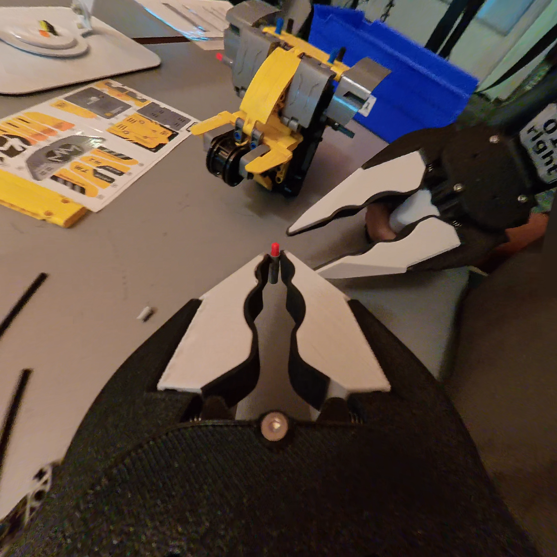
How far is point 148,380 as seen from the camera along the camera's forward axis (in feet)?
0.215

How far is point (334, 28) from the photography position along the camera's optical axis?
1.229 feet

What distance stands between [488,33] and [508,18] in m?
0.273

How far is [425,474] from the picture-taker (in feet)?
0.148

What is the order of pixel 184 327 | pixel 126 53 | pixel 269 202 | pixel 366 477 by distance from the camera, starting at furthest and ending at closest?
pixel 126 53
pixel 269 202
pixel 184 327
pixel 366 477

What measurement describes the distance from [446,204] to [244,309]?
0.529ft

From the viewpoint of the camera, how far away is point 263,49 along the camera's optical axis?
0.548 feet

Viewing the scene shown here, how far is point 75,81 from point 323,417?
1.344 feet

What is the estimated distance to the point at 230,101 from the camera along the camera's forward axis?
1.149ft

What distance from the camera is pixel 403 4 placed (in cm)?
406.6

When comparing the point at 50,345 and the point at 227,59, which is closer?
the point at 50,345

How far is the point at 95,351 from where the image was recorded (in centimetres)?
14.5

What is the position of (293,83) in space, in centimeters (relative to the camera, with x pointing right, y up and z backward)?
(1.1, 14.0, -16.8)

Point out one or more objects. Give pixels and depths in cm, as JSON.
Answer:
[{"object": "yellow panel", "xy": [36, 202], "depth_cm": 17.5}, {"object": "sticker sheet", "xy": [90, 141], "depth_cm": 23.1}, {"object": "blue bin", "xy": [401, 81], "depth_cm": 36.8}, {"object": "grey table", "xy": [180, 241], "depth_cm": 20.3}]

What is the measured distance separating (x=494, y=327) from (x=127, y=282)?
29.0 cm

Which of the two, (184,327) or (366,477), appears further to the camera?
(184,327)

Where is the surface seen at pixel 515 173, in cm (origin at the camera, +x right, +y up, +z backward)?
(15.7, 7.0, -15.5)

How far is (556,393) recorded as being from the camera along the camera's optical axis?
0.136 metres
